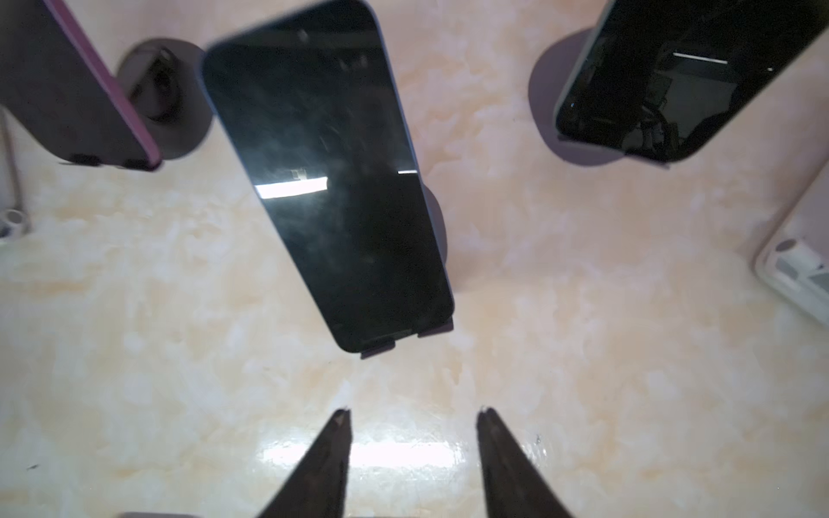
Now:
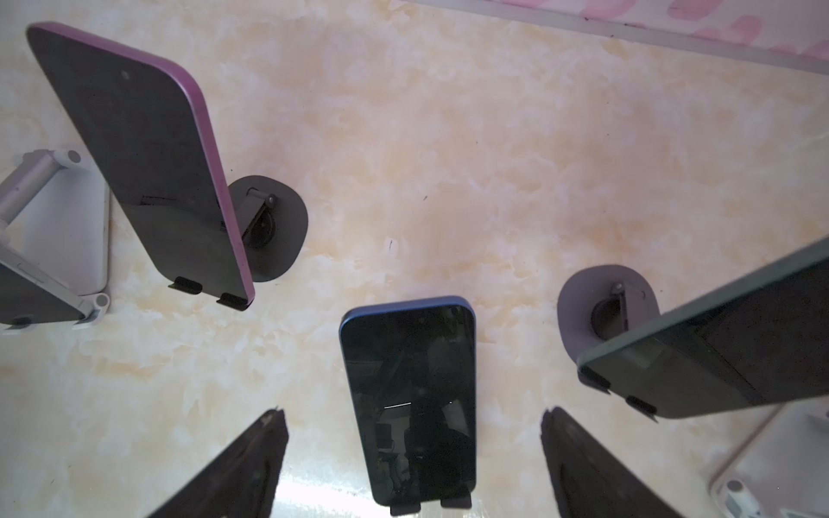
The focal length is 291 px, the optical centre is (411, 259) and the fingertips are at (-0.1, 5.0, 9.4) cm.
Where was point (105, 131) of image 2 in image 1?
out of view
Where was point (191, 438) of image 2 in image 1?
[144, 342]
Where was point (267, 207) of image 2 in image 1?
[164, 66]
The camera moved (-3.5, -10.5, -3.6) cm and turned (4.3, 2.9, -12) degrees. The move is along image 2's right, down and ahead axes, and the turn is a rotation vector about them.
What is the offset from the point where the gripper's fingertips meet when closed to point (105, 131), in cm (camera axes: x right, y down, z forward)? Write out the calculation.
Same point in image 1: out of view, so can't triangulate
Depth ≈ 13.5 cm
Right of the camera ≈ -14.3 cm
Down from the camera ≈ -5.6 cm
From the fingertips = (right, down, depth) - fingertips = (-14.3, -5.6, 13.5) - (-0.1, 5.0, 9.4) = (-14.2, -10.6, 4.1) cm
If I closed now, would that point be between the fingertips? no
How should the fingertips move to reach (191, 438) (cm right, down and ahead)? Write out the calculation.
Same point in image 1: (144, 342)
Lens distortion: small
Without the rotation = (144, 342) rotated by (-4.3, -2.9, 12) degrees = (95, 307)
Disparity in y = 307 - 438 = -131 px
Pixels from centre = 307 - 259 = 48 px
Depth = (focal length * move down - pixels from centre * move ahead) / disparity = (291 * (-10.5) - 48 * (-3.6)) / (-131) = (-3055.5 - (-172.8)) / (-131) = -2882.7 / (-131) = 22.0 cm
Right of the camera ≈ -16.7 cm
Down from the camera ≈ 12.6 cm
From the fingertips = (right, down, depth) - fingertips = (-16.7, 12.6, 22.0) - (-0.1, 5.0, 9.4) = (-16.6, 7.6, 12.6) cm
If I closed now, would that point be between the fingertips? no
